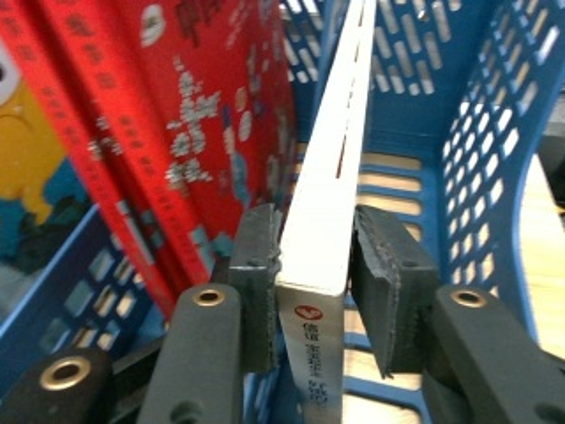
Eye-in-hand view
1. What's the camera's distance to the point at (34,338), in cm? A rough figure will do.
13 centimetres.
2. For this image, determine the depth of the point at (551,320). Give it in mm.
218 millimetres.
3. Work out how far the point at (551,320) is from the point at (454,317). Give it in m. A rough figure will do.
0.21 metres.
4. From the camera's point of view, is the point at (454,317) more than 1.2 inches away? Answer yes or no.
Yes.
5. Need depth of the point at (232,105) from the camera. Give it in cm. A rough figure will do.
15 centimetres.
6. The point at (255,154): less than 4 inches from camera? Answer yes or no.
No.
